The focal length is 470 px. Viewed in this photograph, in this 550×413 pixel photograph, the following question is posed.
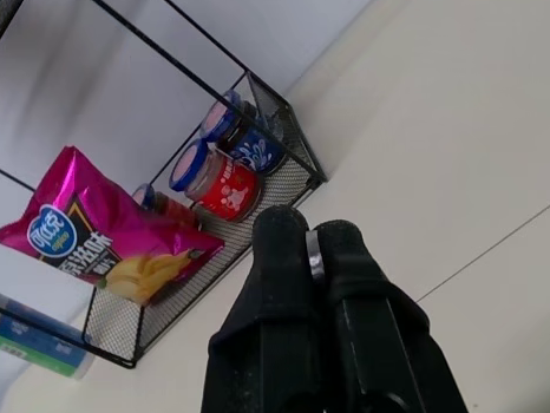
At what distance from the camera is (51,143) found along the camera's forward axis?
591 mm

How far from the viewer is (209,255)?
49.1 cm

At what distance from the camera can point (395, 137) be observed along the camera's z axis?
0.36 m

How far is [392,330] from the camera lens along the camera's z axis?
0.209 feet

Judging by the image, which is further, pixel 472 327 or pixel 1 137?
pixel 1 137

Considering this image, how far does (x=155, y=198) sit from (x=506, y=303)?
392 mm

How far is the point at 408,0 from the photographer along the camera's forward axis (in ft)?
1.52

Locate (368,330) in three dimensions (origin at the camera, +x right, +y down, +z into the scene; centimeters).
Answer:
(1.3, 1.7, 6.3)

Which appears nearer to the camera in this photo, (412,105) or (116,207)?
(412,105)

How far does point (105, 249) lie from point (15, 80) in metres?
0.27

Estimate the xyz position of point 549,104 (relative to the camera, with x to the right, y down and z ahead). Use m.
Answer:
(0.154, -0.057, 0.266)

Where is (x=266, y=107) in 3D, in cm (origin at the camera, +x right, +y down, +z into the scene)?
(-0.9, -10.4, 49.3)

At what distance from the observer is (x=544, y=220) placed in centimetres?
23.0

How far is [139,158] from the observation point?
2.011 feet

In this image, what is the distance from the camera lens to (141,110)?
0.58 metres

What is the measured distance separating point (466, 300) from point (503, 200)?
0.06m

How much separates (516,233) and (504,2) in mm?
202

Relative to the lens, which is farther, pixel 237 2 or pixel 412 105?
pixel 237 2

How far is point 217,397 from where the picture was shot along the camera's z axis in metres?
0.06

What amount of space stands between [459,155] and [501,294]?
0.10 metres

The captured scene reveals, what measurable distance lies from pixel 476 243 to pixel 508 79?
0.390 ft

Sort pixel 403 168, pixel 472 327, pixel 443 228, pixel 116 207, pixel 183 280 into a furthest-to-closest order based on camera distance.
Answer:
pixel 183 280 → pixel 116 207 → pixel 403 168 → pixel 443 228 → pixel 472 327

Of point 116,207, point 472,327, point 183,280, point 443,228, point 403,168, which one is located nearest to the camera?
point 472,327
